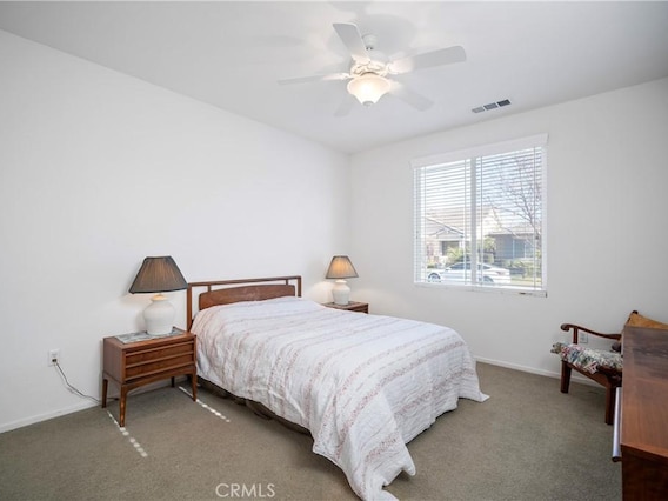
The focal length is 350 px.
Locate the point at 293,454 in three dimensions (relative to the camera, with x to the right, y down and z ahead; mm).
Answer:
(-258, 1281, 2165)

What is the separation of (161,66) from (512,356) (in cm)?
444

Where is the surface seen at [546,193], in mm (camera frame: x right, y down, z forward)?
(2190, -590, 3652)

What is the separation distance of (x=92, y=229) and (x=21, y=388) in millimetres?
1243

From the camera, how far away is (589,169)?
3.42 metres

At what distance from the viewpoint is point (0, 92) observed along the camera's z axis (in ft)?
7.70

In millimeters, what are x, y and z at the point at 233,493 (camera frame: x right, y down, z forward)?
(-535, 1285, 1815)

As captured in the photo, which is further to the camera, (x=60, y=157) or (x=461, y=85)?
(x=461, y=85)

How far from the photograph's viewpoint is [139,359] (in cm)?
257

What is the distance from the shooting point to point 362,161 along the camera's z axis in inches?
203

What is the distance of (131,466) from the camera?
6.62ft

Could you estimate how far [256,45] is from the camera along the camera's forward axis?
2510mm

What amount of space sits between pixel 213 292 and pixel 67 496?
1.97 metres

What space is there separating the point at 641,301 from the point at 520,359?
120cm

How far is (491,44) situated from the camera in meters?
2.55

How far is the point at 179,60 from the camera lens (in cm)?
272

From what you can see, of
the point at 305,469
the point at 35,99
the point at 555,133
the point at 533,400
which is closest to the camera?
the point at 305,469

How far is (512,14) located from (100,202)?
130 inches

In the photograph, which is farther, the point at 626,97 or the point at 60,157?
the point at 626,97

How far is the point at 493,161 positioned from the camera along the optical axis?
4.00m

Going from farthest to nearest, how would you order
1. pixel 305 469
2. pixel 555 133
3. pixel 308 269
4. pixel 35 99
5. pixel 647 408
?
pixel 308 269, pixel 555 133, pixel 35 99, pixel 305 469, pixel 647 408

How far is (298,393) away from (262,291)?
75.6 inches

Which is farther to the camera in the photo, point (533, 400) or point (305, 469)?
point (533, 400)
